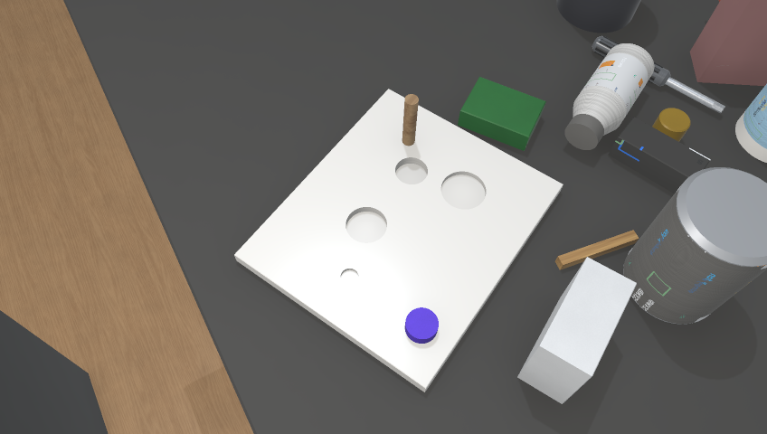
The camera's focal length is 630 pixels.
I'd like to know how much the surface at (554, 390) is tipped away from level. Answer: approximately 90°
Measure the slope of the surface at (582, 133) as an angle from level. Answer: approximately 90°
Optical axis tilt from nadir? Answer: approximately 30°
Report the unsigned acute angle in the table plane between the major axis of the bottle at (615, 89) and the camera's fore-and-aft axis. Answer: approximately 33°
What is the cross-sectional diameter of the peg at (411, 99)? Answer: approximately 1.1 centimetres
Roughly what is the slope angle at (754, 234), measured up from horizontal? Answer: approximately 0°
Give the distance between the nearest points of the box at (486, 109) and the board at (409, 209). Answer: approximately 0.9 centimetres
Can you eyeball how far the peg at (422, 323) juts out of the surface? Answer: approximately 1.0 centimetres
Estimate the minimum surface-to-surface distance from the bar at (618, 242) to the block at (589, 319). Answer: approximately 2.4 centimetres
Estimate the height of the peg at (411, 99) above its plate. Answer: approximately 5.5 centimetres
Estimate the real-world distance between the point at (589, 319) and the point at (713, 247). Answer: approximately 8.8 centimetres
